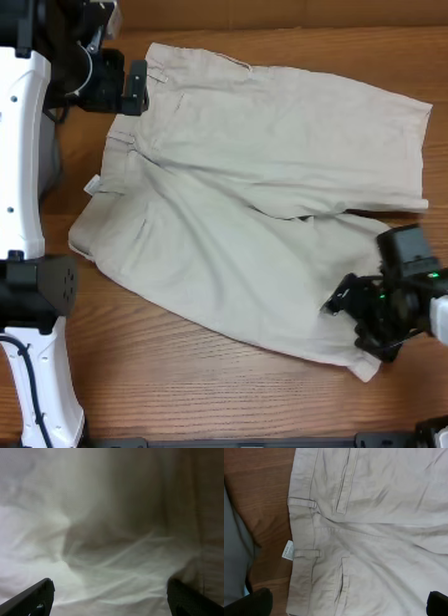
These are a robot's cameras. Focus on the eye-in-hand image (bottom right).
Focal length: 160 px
<question>Which way must you shift to be aligned with the white tag at pixel column 287, row 550: left or right?
(a) right
(b) left</question>
<answer>b</answer>
<question>In the direction the gripper is pointing, how far off is the white tag at pixel column 287, row 550?
(a) 34.9 cm
(b) 12.9 cm
(c) 7.8 cm
(d) 21.2 cm</question>
<answer>d</answer>
